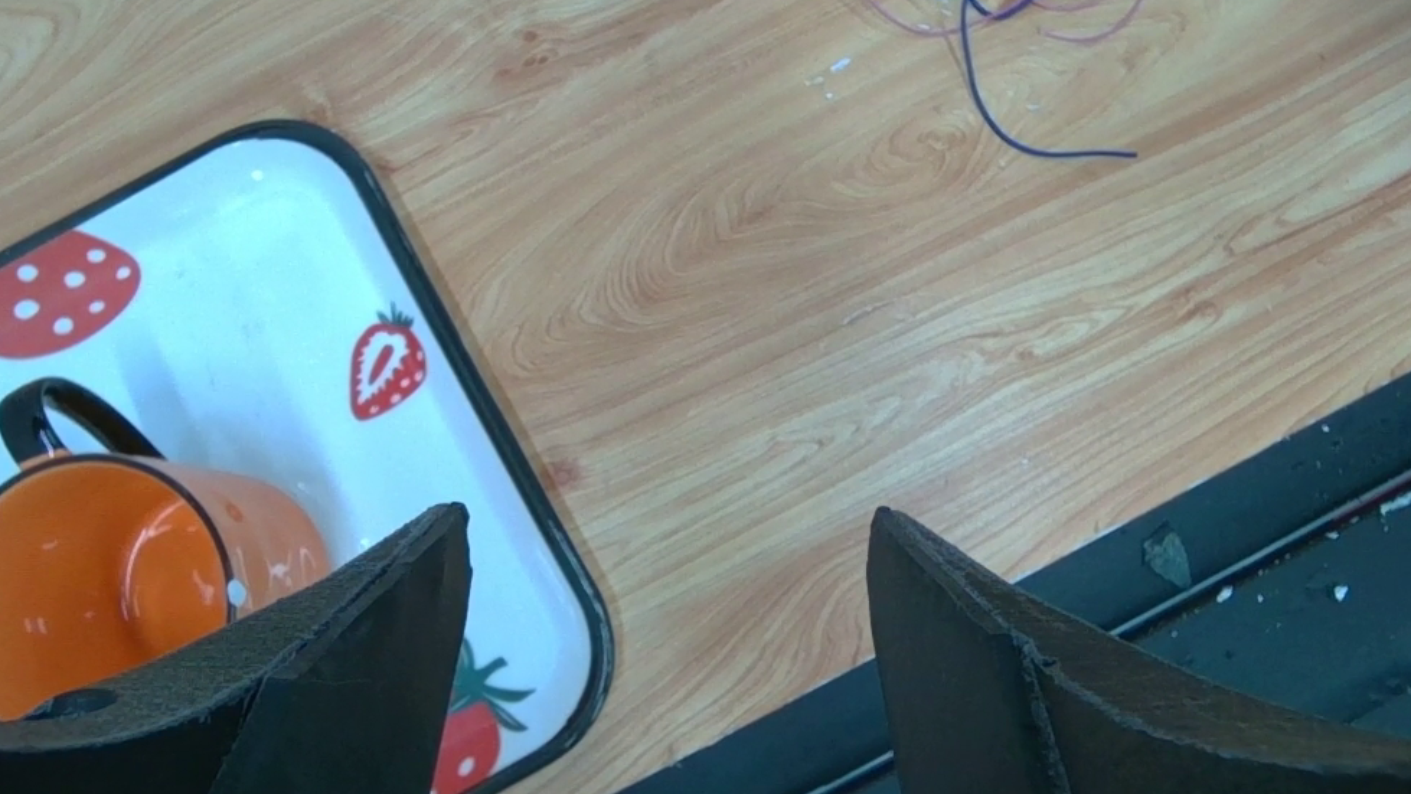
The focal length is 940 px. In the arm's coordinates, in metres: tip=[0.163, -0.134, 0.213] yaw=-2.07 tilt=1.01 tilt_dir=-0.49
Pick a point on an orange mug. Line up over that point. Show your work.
Orange mug: pixel (107, 580)
Where the gripper would land: (680, 535)
Offset right in the picture ≈ -0.206 m
Offset up in the picture ≈ -0.020 m
Picture right, in the arm's axes = (cos(yaw), sin(yaw)) = (cos(-2.07), sin(-2.07)) = (-0.479, -0.878)
Picture up, in the arm's axes = (-sin(yaw), cos(yaw)) = (0.878, -0.479)
Move = offset right × picture right + offset up × picture up = -0.206 × (-0.479, -0.878) + (-0.020) × (0.878, -0.479) = (0.081, 0.190) m
New position = tip + move = (0.163, -0.134) + (0.081, 0.190) = (0.244, 0.056) m
Length of the move = √(0.081² + 0.190²) = 0.207 m
Lined up already (within 0.02 m)? 0.207 ≥ 0.02, so no
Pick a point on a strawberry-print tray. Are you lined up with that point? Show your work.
Strawberry-print tray: pixel (453, 450)
Where the gripper would land: (680, 535)
Offset right in the picture ≈ -0.087 m
Offset up in the picture ≈ 0.030 m
Picture right, in the arm's axes = (cos(yaw), sin(yaw)) = (cos(-2.07), sin(-2.07)) = (-0.479, -0.878)
Picture up, in the arm's axes = (-sin(yaw), cos(yaw)) = (0.878, -0.479)
Move = offset right × picture right + offset up × picture up = -0.087 × (-0.479, -0.878) + 0.030 × (0.878, -0.479) = (0.068, 0.062) m
New position = tip + move = (0.163, -0.134) + (0.068, 0.062) = (0.231, -0.072) m
Length of the move = √(0.068² + 0.062²) = 0.092 m
Lined up (within 0.02 m)? 0.092 ≥ 0.02, so no
